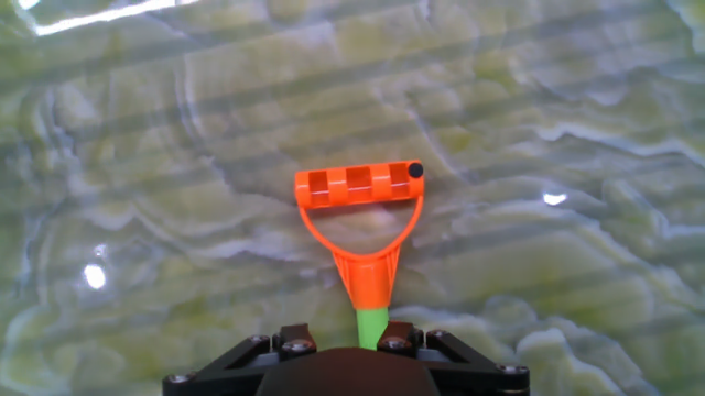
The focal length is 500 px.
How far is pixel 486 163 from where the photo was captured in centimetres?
31.3

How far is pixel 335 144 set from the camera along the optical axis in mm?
310

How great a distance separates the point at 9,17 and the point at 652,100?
0.400m

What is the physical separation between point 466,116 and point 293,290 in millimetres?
154

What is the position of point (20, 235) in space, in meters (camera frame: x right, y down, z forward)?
(-0.206, 0.026, 0.307)

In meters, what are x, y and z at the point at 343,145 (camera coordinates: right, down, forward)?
(-0.008, -0.030, 0.310)

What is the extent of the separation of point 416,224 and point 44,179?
0.757 ft

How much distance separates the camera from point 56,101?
0.304 m

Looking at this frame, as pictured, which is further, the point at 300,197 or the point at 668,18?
the point at 668,18

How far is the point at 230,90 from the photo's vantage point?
1.007 ft

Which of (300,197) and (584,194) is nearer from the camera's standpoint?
(300,197)

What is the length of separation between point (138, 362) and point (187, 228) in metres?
0.090

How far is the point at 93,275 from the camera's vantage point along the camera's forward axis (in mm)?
309

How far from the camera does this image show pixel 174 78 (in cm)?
30.6

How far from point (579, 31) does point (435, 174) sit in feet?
0.414

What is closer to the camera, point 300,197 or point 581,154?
point 300,197

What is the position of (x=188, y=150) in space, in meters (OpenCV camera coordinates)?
(-0.103, -0.027, 0.308)

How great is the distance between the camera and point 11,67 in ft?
0.992

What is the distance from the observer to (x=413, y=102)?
311mm

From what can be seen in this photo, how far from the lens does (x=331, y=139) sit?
310 mm

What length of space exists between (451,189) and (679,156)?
0.478ft
